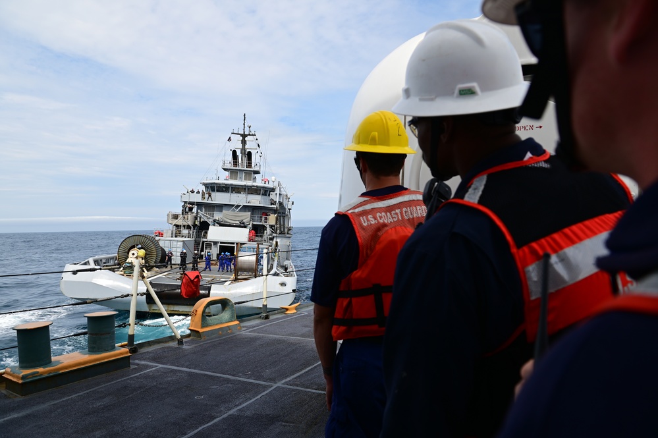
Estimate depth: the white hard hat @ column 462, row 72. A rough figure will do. 151 cm.
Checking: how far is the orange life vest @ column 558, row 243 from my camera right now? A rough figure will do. 128 cm.
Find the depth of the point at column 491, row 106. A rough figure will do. 146 cm.
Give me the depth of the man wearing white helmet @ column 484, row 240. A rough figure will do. 129 cm.
